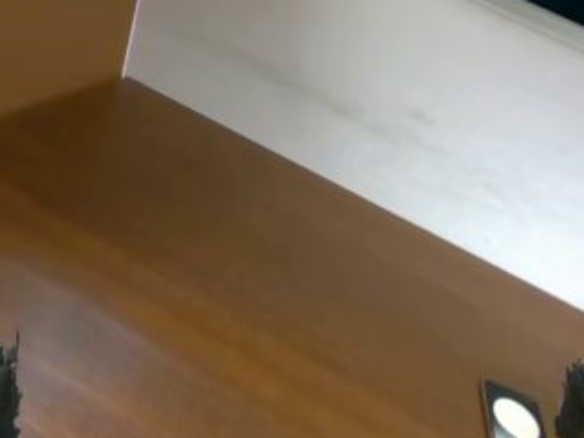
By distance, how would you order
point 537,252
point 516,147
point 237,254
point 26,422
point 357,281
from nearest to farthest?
point 26,422 < point 237,254 < point 357,281 < point 516,147 < point 537,252

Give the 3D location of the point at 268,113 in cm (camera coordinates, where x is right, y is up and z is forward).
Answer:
(-4.0, 18.2, 100.0)

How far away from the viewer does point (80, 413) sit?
489mm

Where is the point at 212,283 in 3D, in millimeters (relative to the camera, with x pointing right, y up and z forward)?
(-90, -72, 681)

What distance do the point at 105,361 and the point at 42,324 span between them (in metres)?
0.068

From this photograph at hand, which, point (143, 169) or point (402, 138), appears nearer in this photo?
point (143, 169)

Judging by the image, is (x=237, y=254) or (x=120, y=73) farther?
(x=120, y=73)

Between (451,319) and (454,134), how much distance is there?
0.292m

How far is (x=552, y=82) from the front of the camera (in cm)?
83.4

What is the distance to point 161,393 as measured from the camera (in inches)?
21.06

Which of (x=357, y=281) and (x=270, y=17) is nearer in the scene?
(x=357, y=281)

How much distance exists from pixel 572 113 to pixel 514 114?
80mm

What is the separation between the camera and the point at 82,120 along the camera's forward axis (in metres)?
0.870

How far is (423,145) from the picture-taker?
93.7 centimetres

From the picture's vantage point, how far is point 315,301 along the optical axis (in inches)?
28.44

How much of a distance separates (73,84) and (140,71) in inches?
6.08

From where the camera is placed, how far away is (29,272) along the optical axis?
1.940 feet

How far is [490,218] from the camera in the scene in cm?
95.0

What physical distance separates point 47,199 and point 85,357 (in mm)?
238

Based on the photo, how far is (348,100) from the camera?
0.945 meters

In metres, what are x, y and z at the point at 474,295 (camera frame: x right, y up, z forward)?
(0.271, -0.113, 0.875)

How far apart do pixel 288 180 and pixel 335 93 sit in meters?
0.161

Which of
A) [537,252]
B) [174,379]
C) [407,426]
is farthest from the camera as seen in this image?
[537,252]
